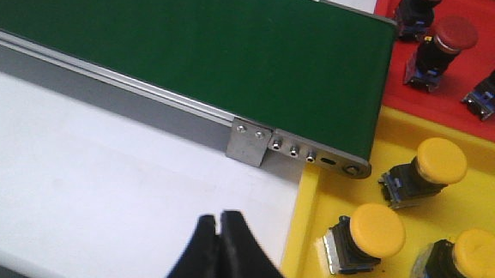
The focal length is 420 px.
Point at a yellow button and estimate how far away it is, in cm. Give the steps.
Position in the image: (377, 231)
Edge pixels: (350, 230), (404, 230)
Apparent size = 404 - 350 = 54 px
Actual size ≈ 3.7 cm
Depth = focal length · actual size / apparent size = 420 · 3.7 / 54 = 28.8 cm
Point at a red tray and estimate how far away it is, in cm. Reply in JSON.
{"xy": [471, 1], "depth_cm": 51.9}
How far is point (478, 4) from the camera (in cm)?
51.8
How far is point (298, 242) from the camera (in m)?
0.333
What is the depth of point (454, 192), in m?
0.392
